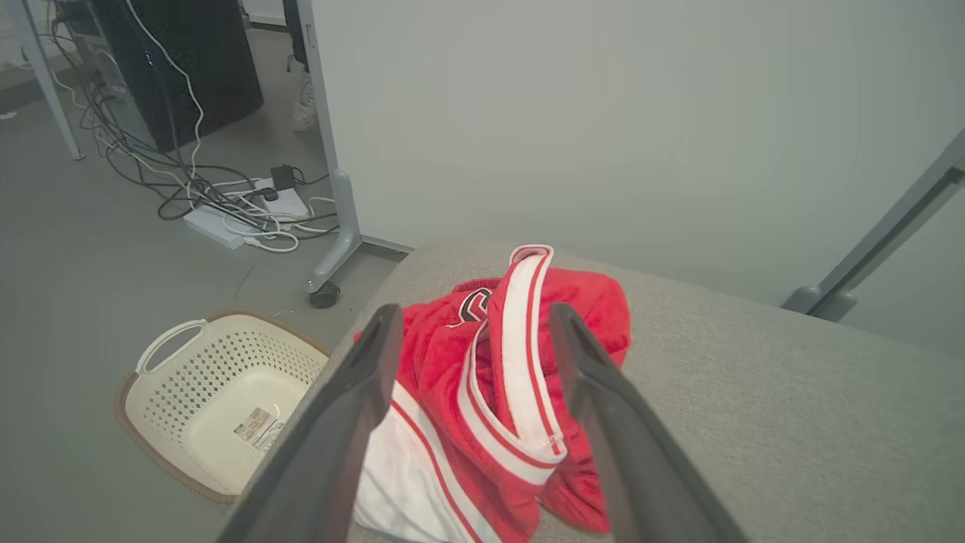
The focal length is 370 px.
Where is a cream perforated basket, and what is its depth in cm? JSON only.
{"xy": [218, 392], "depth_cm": 65.6}
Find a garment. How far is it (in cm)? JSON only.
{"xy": [520, 354], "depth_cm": 21.6}
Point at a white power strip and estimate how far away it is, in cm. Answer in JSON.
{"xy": [218, 224], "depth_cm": 101.6}
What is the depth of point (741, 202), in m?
0.595
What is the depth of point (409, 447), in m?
0.230
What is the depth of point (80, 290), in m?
0.833
